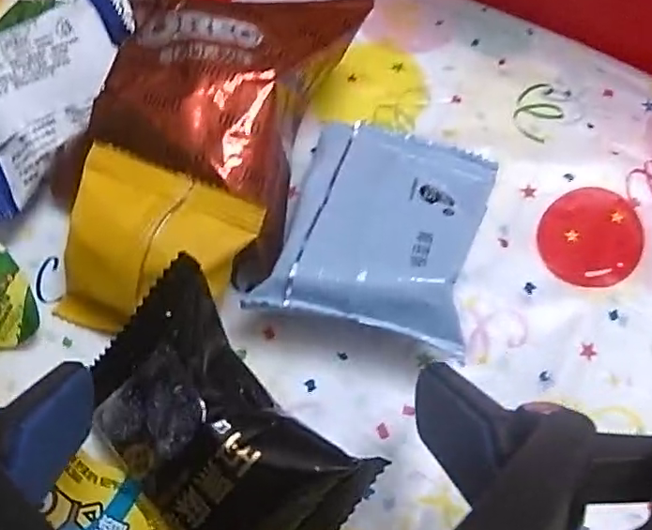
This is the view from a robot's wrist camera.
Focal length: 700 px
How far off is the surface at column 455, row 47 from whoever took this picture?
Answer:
26.2 centimetres
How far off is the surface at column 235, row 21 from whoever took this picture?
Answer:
20.2 centimetres
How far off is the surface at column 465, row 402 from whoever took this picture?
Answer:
11.4 centimetres
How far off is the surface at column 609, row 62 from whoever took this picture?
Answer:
26.0 centimetres
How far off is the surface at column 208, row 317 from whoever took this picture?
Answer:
16.9 centimetres
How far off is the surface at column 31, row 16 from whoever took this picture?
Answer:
24.4 centimetres
